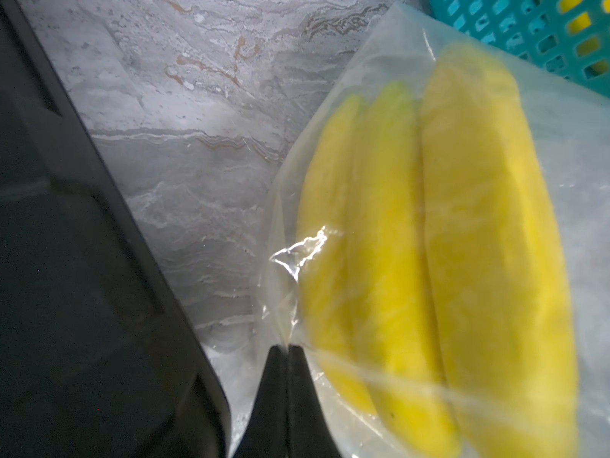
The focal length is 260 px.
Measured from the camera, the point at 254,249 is 13.9 centimetres away.
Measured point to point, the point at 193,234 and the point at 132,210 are 3.1 centimetres apart.
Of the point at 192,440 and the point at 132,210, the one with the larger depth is the point at 132,210.
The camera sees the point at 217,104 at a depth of 14.0 centimetres.
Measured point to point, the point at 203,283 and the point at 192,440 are 7.1 centimetres apart.
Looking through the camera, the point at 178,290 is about 12.5 centimetres away.
